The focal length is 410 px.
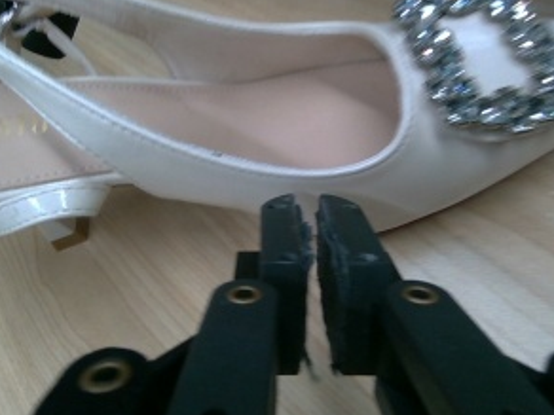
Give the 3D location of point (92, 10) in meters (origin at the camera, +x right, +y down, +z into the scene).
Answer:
(-0.062, -0.066, 0.138)

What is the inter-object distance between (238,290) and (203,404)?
0.073ft

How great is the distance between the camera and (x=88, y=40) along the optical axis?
24.9 cm

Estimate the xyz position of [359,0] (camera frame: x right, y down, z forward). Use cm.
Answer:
(4.0, -10.0, 19.9)

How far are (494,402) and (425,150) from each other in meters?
0.07

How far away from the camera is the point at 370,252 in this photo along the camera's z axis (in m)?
0.07

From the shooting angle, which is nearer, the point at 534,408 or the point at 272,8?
the point at 534,408

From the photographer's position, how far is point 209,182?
98mm

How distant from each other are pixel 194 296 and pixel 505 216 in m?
0.11

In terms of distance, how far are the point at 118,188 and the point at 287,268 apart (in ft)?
0.43

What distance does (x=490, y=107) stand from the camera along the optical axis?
0.345ft

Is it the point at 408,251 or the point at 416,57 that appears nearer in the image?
the point at 416,57

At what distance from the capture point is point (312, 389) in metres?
0.12

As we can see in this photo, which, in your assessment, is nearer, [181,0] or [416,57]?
[416,57]

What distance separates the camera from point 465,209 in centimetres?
13.6

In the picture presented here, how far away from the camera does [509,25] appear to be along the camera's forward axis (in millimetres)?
113

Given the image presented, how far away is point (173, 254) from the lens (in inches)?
6.25

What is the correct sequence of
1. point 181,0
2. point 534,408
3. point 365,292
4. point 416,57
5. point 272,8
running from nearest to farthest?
1. point 534,408
2. point 365,292
3. point 416,57
4. point 272,8
5. point 181,0

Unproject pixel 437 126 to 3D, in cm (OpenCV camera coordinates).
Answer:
(4.2, -2.2, 10.9)

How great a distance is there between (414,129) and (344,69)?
0.167ft

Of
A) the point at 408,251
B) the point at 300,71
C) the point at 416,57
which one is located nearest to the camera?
the point at 416,57

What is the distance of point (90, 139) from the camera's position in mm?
94
